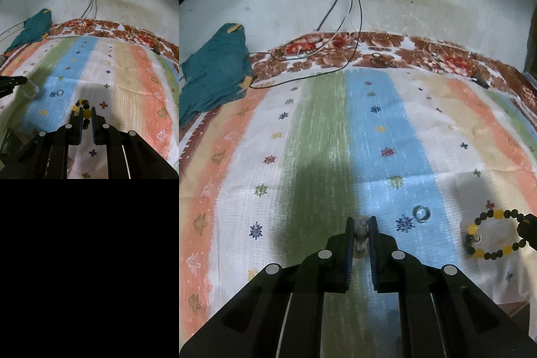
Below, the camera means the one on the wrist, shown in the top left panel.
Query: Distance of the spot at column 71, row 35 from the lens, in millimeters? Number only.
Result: 504
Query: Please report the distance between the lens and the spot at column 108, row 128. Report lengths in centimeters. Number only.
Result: 7.4
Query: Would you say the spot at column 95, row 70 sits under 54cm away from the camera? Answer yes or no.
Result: yes
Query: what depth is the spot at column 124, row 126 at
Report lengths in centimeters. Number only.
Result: 16.7
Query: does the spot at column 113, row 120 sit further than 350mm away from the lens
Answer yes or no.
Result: no
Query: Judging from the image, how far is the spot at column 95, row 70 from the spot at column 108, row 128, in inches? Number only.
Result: 8.9
